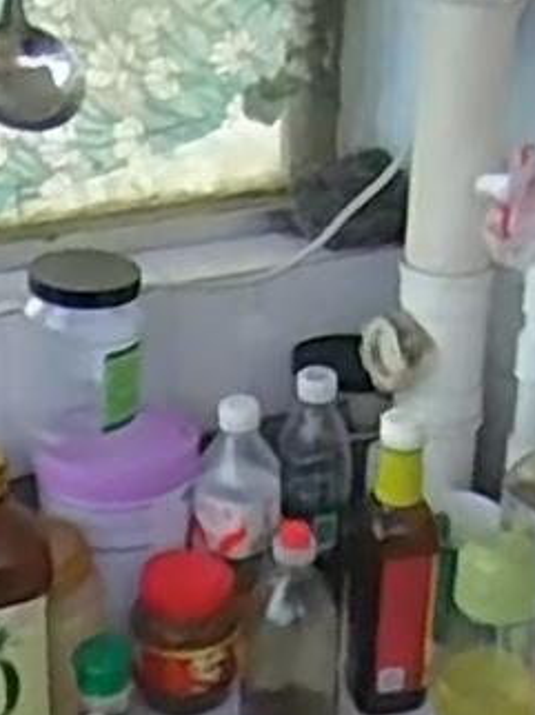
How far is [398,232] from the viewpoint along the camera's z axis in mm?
1170

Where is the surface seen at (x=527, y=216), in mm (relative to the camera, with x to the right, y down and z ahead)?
(217, -118, 1111)

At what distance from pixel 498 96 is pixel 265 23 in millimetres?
303

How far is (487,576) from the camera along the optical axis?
3.228ft

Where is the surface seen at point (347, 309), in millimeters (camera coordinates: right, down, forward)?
(72, -43, 1206)

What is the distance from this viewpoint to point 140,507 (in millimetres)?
1091

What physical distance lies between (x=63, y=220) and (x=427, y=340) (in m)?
0.34

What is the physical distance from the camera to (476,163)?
3.509 ft

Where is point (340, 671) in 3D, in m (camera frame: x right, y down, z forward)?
(0.057, 0.241, 1.053)

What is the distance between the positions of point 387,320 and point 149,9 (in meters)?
0.35

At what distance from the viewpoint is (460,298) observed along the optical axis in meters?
1.14

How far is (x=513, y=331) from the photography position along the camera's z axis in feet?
3.81

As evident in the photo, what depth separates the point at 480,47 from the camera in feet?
3.41

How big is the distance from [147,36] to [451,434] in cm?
44.2

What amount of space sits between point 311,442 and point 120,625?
215mm

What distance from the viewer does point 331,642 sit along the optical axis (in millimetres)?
1035

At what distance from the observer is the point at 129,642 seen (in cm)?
107.3
